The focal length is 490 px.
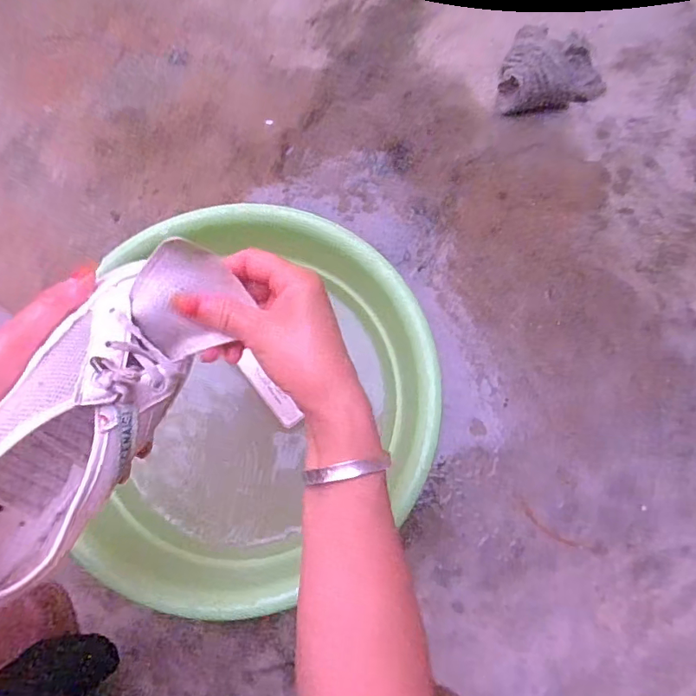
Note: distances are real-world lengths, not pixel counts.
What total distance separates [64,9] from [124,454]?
84.9 cm

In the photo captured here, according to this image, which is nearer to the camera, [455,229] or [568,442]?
[568,442]

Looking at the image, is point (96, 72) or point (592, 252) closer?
point (592, 252)

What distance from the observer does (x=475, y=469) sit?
1.819 feet

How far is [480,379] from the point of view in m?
0.58

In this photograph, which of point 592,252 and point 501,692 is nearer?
point 501,692

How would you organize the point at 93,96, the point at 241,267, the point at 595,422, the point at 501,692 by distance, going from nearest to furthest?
the point at 241,267 → the point at 501,692 → the point at 595,422 → the point at 93,96

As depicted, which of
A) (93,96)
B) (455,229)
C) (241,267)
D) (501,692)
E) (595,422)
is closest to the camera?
(241,267)

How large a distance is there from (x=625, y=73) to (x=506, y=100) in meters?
0.18

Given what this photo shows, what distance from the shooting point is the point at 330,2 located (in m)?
0.73

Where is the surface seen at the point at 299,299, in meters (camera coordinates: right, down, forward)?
(-0.028, -0.028, 0.283)

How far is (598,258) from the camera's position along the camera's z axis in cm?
61.2

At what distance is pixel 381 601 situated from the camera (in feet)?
0.85

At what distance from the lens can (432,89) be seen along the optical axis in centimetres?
69.2

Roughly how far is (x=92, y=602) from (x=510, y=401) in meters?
0.51

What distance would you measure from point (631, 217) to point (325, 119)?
427mm

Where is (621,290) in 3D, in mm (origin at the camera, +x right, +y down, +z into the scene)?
(334, -70, 601)

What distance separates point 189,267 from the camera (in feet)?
0.95

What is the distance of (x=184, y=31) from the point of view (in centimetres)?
75.0

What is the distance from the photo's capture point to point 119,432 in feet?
0.89

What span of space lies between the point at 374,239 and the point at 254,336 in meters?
0.39

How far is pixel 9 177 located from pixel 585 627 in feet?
3.04

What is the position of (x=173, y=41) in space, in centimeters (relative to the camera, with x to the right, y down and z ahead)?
(-26.5, -46.6, 74.6)
